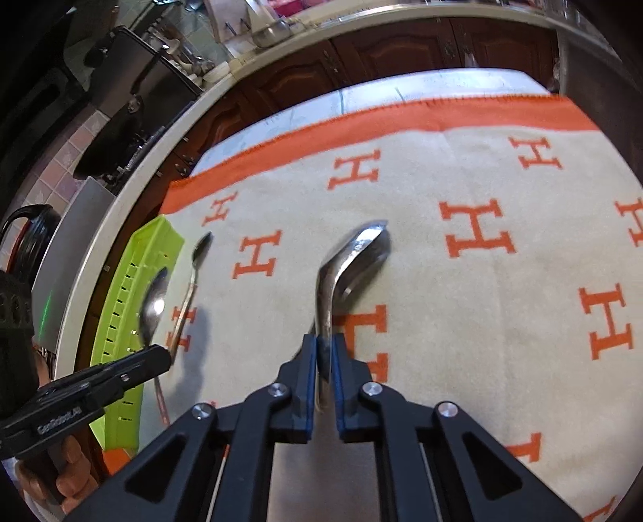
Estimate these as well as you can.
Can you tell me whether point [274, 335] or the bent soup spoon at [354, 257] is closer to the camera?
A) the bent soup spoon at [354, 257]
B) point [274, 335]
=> A)
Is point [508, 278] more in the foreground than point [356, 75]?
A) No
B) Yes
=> B)
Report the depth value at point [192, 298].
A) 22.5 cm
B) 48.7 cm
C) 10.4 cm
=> A)
